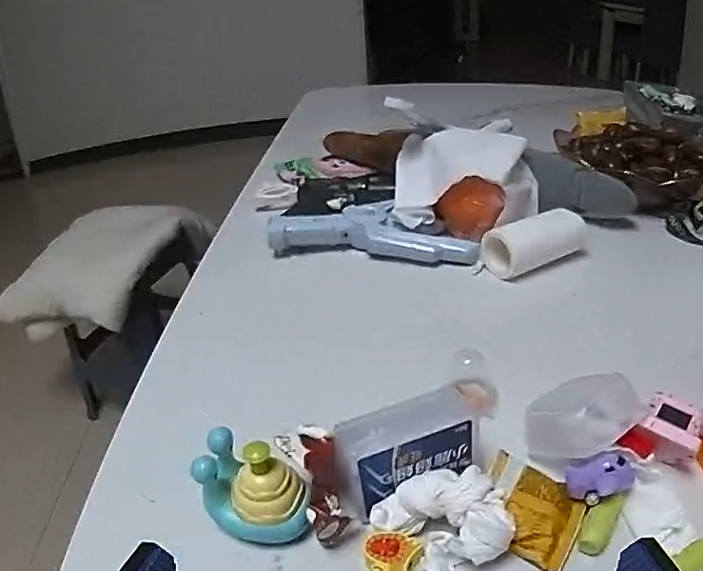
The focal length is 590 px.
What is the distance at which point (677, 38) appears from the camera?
3.351m

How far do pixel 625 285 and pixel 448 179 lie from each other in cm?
21.2

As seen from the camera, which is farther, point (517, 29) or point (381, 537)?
point (517, 29)

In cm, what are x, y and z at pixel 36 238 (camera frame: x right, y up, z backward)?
(-157.6, 29.6, -264.5)

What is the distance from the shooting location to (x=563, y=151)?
72.1cm

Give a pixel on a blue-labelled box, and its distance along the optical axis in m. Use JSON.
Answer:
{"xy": [411, 457], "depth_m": 0.326}

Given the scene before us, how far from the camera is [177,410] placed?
0.447 meters

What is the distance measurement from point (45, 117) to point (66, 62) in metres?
0.418

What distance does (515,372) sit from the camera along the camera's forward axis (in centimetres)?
45.0

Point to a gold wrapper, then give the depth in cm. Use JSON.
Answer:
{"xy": [539, 523], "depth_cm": 31.2}

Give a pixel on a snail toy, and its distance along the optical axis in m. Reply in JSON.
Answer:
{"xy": [254, 495], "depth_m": 0.320}

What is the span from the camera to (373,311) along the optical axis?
1.762ft

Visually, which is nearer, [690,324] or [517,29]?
[690,324]

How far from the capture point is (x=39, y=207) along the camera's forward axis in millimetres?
3003

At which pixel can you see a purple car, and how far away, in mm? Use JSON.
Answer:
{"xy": [601, 481], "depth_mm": 313}

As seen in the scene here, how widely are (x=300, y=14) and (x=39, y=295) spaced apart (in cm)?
242.2

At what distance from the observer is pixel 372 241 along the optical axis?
61.1 centimetres

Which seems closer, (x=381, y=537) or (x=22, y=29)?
(x=381, y=537)

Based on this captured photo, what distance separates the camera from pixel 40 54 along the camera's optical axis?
3.120 m

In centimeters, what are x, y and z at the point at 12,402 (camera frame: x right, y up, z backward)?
(-107.4, -31.6, -160.0)

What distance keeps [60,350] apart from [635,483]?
1.882 meters
